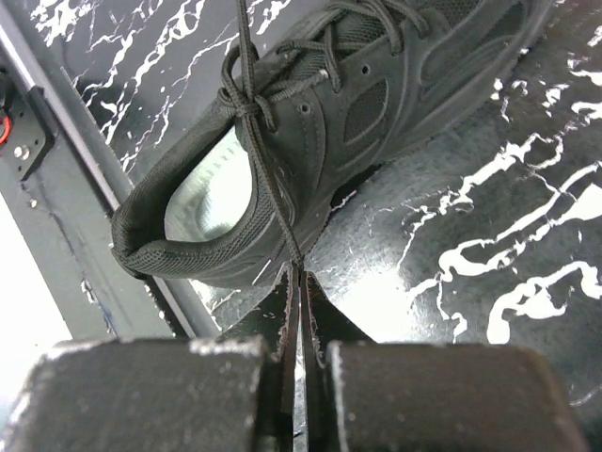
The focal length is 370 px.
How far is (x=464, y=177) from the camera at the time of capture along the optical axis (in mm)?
220

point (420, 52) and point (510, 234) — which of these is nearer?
point (420, 52)

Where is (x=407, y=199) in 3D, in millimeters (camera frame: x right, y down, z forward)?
(66, -20, 235)

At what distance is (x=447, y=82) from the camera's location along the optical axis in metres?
0.175

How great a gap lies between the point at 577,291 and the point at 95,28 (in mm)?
442

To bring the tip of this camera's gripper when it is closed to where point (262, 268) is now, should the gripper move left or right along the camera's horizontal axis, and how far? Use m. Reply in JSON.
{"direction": "left", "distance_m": 0.023}

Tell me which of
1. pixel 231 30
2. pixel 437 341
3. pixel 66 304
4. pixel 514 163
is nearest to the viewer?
pixel 514 163

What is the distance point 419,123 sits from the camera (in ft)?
0.629

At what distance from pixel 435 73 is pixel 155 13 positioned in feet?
0.877

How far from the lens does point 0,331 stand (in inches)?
17.02

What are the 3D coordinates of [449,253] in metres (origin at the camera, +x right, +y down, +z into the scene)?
(0.089, 0.015, 0.226)

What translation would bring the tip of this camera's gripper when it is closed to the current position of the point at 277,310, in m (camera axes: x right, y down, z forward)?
(-0.005, 0.002, -0.050)

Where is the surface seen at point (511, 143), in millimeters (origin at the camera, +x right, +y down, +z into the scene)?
(118, -49, 209)

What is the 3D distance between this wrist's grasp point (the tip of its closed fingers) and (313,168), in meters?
0.050

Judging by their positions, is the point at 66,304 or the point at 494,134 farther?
the point at 66,304

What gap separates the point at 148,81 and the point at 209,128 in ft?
0.643

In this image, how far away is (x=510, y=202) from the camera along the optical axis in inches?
8.29

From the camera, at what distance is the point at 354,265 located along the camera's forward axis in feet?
0.825

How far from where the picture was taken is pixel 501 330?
8.46 inches

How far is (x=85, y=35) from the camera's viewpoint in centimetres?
35.5

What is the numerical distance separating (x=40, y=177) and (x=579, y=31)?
0.473m

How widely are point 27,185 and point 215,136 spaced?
1.114 feet

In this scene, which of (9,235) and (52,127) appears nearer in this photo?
(52,127)

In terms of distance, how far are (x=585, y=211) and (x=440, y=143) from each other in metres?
0.085

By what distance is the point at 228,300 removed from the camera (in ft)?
0.970

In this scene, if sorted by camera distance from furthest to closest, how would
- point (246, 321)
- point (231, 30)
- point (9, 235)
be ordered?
point (9, 235) → point (231, 30) → point (246, 321)

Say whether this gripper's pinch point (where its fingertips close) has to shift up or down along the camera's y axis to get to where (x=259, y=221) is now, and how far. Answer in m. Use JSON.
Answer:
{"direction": "up", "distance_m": 0.023}
